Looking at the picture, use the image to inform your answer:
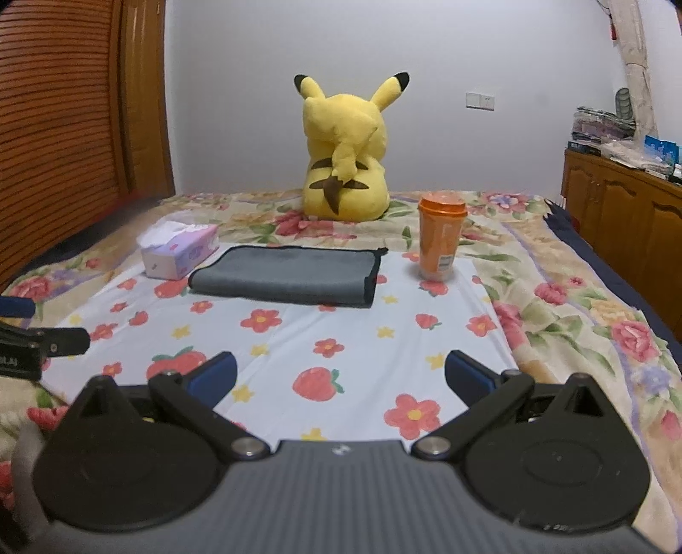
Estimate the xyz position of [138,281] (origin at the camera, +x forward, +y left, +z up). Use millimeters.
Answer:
(515, 391, -5)

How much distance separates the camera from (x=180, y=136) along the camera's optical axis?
1.766m

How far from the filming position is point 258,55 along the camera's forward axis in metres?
1.478

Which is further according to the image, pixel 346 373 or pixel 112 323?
pixel 112 323

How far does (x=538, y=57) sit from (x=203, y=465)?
84.08 inches

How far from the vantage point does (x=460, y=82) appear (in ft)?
4.677

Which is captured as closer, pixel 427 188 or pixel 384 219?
pixel 384 219

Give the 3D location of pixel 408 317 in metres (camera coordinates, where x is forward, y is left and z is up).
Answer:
(0.424, -0.090, -0.053)

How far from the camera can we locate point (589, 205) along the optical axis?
1275 millimetres

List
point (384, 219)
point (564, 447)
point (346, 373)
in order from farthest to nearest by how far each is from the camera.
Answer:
point (384, 219) > point (346, 373) > point (564, 447)

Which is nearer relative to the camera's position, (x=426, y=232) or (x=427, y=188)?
(x=426, y=232)

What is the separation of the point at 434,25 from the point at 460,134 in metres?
0.678

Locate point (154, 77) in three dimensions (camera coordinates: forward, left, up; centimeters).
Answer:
(145.3, 121.1, 129.9)

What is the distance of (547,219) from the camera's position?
0.846 metres

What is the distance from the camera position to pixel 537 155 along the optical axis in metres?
1.529

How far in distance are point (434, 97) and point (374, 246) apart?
130.5 centimetres

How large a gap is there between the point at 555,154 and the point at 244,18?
2.070 metres

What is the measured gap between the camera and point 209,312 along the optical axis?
0.434 metres

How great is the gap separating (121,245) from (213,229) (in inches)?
12.61

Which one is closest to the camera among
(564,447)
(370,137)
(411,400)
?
(564,447)

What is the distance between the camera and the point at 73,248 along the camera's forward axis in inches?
24.24

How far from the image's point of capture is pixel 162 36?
1366 millimetres

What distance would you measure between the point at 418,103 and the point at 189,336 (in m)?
1.675
